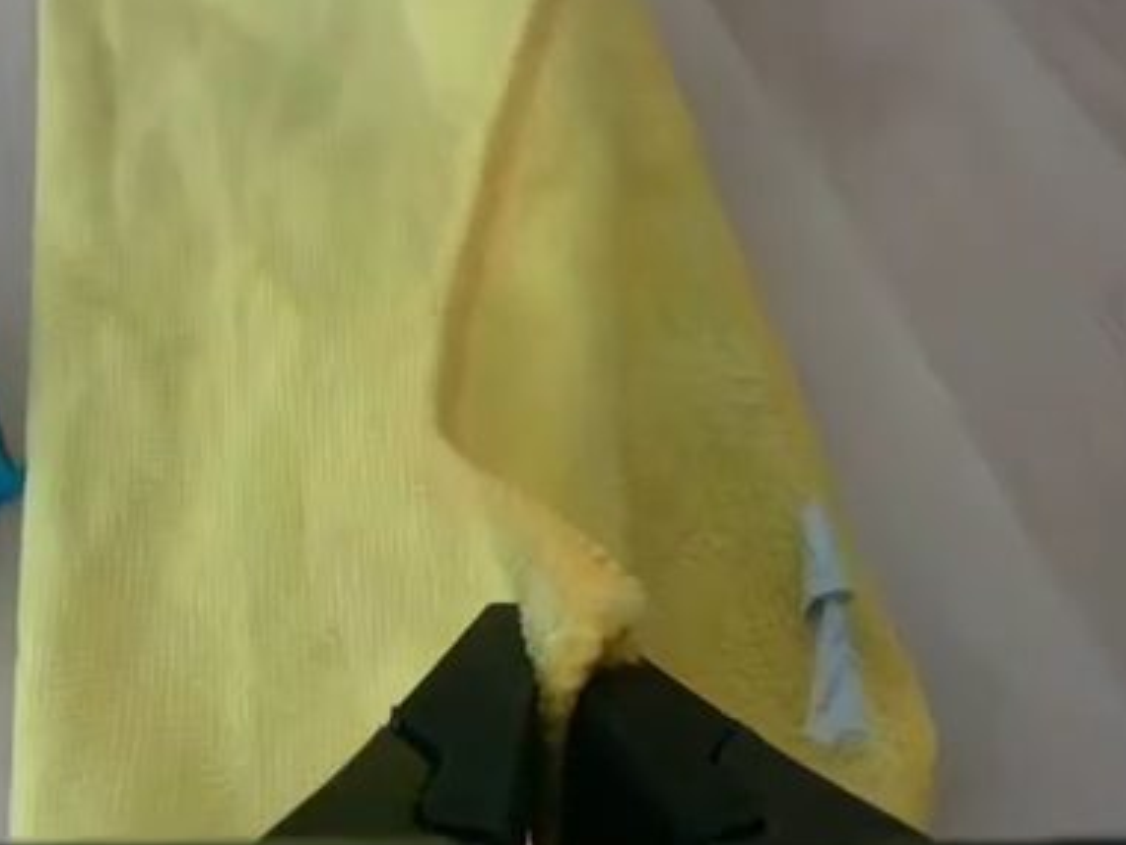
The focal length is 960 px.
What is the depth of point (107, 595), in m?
0.168
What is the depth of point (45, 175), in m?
0.215
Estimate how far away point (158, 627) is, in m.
0.164
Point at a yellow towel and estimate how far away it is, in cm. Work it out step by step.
Pixel: (415, 394)
Opposite edges: (33, 390), (793, 390)
Span in the image = 793 − 33 = 760 px
Actual span ≈ 14.3 cm
Depth = focal length × actual span ÷ span in the image = 960 × 14.3 ÷ 760 = 18.1 cm
